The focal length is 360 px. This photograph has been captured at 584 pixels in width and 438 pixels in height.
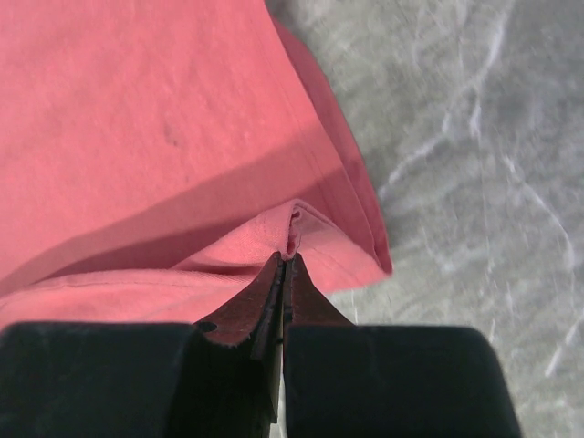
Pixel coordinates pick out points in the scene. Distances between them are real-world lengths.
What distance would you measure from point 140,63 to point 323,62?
4.58 inches

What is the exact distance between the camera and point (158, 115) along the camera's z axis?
23.4cm

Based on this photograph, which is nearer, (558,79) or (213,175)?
(558,79)

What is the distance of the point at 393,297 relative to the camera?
0.247 m

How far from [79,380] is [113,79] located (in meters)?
0.248

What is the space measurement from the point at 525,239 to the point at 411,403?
23.1 cm

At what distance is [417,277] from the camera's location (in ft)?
0.787

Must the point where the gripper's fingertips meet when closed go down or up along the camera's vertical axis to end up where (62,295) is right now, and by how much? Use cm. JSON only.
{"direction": "down", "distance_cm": 4.6}

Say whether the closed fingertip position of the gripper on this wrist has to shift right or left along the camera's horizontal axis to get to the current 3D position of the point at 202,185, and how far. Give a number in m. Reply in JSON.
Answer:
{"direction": "left", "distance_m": 0.061}

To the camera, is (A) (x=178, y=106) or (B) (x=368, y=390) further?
(A) (x=178, y=106)

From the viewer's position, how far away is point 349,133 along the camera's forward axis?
0.714ft

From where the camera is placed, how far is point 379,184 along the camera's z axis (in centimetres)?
22.4

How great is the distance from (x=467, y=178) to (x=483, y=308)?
0.091 meters

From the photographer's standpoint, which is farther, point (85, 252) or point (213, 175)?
point (85, 252)

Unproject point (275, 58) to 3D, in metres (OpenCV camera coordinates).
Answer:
(-0.014, -0.094, 0.211)

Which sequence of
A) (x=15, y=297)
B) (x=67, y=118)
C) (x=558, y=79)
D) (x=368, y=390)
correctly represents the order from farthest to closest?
(x=15, y=297), (x=67, y=118), (x=558, y=79), (x=368, y=390)

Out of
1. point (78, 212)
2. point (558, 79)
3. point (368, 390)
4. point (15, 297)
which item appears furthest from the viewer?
point (15, 297)

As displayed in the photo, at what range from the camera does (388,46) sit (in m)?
0.199

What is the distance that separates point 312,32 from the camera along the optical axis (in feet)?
0.667

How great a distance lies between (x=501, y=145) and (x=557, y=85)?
0.132 ft

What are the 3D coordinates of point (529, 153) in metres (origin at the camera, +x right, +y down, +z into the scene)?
(0.133, -0.037, 0.204)

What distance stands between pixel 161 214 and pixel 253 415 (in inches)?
8.42

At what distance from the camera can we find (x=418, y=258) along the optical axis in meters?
0.235

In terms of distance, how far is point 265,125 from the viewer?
22.4cm

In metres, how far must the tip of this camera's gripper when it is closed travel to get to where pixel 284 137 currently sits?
0.102

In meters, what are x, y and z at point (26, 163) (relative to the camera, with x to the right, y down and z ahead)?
(-0.202, -0.040, 0.262)

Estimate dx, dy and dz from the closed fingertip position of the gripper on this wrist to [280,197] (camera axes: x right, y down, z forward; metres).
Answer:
(-0.007, -0.032, 0.089)
